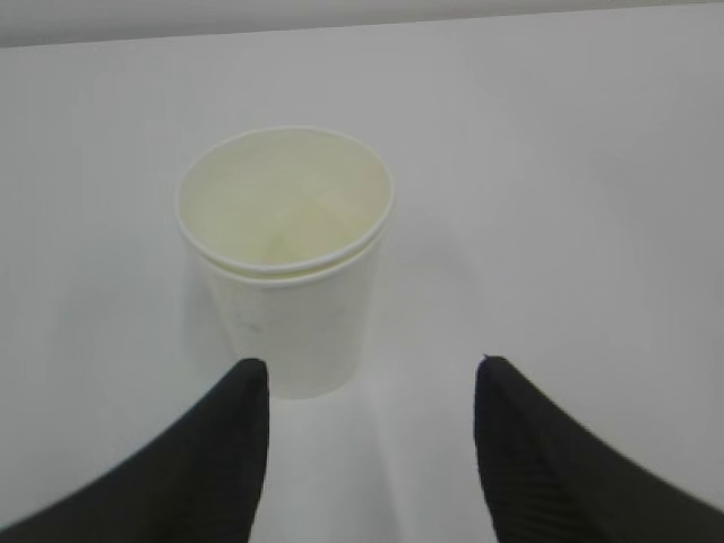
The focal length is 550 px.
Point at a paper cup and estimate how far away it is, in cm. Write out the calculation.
Location: (283, 208)
Edges: (253, 132), (357, 362)
Span in the image = sqrt((357 - 253)**2 + (362 - 132)**2) = 252 px
Real span ~ 9.7 cm
Depth = focal length * real span / span in the image = 550 * 9.7 / 252 = 21.2 cm
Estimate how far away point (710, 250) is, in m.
0.281
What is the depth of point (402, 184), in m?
0.317
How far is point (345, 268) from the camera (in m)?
0.165
